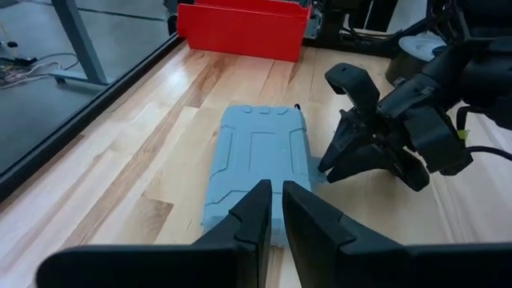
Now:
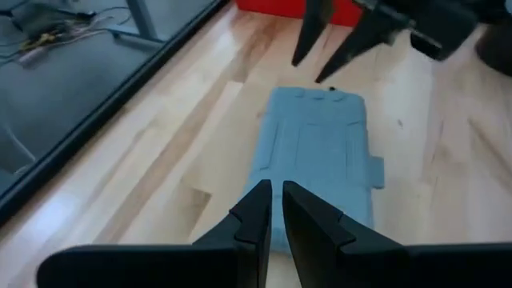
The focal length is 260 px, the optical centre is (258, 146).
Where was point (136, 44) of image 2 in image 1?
[82, 88]
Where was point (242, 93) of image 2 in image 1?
[198, 115]
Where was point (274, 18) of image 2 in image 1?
[222, 55]
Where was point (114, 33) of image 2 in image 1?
[57, 78]
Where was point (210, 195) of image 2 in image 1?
[172, 205]
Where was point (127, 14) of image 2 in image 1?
[74, 60]
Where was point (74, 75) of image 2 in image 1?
[9, 121]
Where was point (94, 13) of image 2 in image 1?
[35, 59]
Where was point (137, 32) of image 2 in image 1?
[84, 76]
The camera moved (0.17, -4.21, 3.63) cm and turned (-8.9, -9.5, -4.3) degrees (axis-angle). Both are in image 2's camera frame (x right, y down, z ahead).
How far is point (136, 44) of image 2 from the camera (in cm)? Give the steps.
In image 1: (82, 88)
Lens distortion: small
Corrected for the turn = (82, 88) rotated by (8.9, 9.5, 4.3) degrees = (138, 40)
Parallax in y = 40 - 44 = -4 px, too small to triangulate
Depth ≈ 190.3 cm
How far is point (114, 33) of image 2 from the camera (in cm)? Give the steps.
In image 1: (57, 78)
Lens distortion: small
Corrected for the turn = (57, 78) rotated by (8.9, 9.5, 4.3) degrees = (116, 29)
Parallax in y = 29 - 33 = -4 px, too small to triangulate
Depth ≈ 196.9 cm
